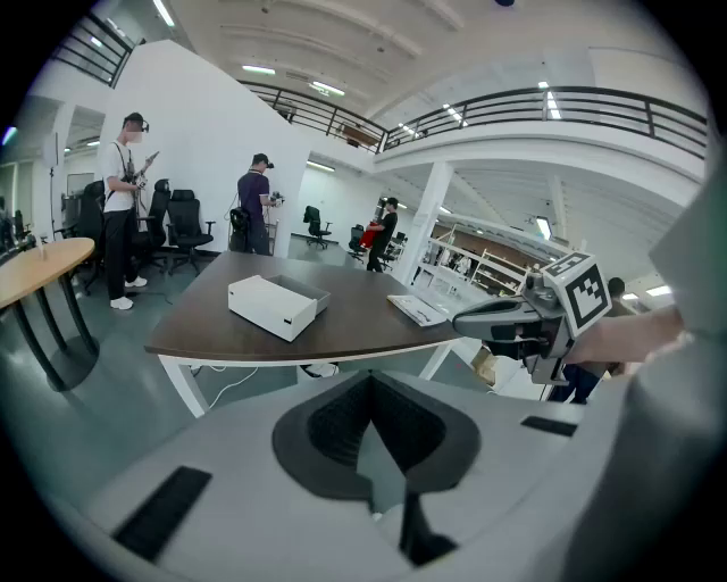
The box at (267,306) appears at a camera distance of 0.43 m.
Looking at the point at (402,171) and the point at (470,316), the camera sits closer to the point at (470,316).
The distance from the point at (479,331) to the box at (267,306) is 0.48 m.
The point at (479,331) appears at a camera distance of 0.19 m.
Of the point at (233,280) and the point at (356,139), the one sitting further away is the point at (356,139).
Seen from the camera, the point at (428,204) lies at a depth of 2.48 m.
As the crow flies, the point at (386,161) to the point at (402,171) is 0.54 m.
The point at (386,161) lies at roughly 3.69 m from the camera.
